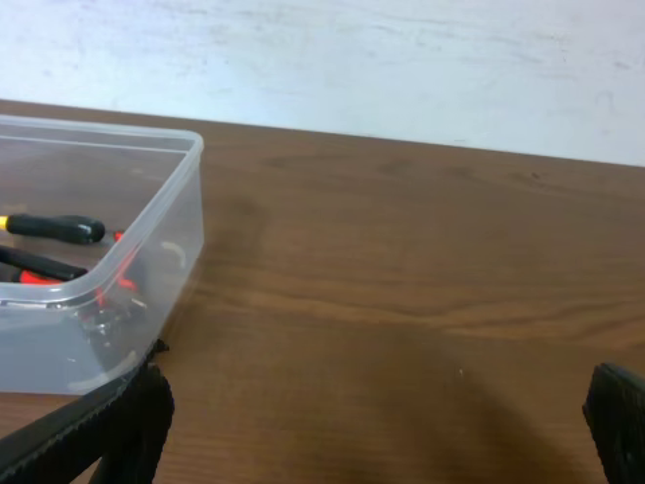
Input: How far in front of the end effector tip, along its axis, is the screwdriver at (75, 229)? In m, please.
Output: Approx. 0.255 m.
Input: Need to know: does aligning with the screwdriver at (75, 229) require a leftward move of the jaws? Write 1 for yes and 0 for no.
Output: 1
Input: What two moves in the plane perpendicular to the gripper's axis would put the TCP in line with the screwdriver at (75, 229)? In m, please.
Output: Left 0.249 m / down 0.069 m.
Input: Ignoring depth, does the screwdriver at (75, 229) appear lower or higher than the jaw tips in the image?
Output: Higher.
